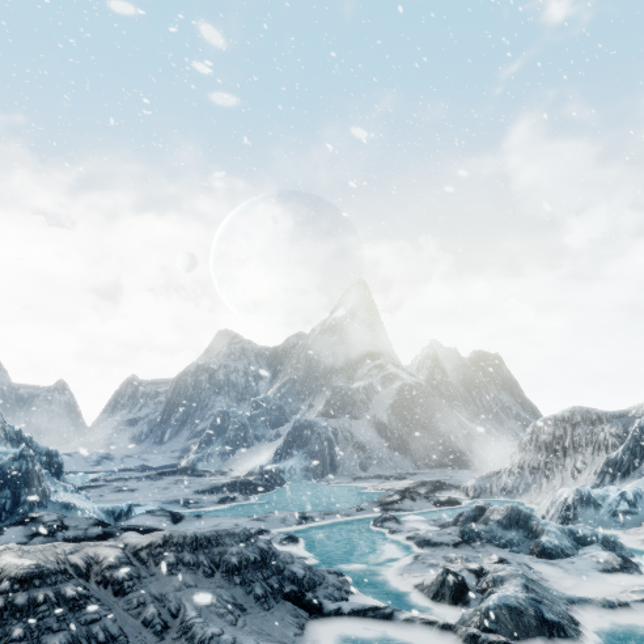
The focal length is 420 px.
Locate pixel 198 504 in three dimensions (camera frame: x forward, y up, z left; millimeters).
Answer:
(24599, -10283, 7004)

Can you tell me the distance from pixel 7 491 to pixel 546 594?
18654 mm

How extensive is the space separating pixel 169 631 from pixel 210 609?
30.6 inches

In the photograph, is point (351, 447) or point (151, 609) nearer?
point (151, 609)

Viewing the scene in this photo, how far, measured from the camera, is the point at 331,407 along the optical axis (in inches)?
2084

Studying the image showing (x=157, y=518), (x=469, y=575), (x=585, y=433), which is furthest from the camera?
(x=585, y=433)

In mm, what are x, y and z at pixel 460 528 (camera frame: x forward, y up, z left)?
(15103, -7066, -4749)

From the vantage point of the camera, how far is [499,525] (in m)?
14.5

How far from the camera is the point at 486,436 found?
5857 centimetres

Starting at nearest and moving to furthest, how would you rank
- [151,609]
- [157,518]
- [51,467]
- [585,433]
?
[151,609], [157,518], [51,467], [585,433]

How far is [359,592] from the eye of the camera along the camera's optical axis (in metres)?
10.3

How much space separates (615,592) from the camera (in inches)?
394

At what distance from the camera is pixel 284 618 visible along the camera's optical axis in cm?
842

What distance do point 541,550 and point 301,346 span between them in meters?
67.0

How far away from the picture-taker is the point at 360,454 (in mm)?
45748

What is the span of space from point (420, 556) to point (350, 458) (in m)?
33.4

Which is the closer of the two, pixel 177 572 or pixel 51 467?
pixel 177 572

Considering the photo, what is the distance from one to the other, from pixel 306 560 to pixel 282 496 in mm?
18730

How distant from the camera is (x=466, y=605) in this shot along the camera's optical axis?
921 cm

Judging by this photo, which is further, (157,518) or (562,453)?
(562,453)

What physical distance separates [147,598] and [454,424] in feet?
159

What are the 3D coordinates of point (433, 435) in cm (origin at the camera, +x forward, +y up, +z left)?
(4880, -1276, -1267)

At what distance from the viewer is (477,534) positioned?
46.5 feet
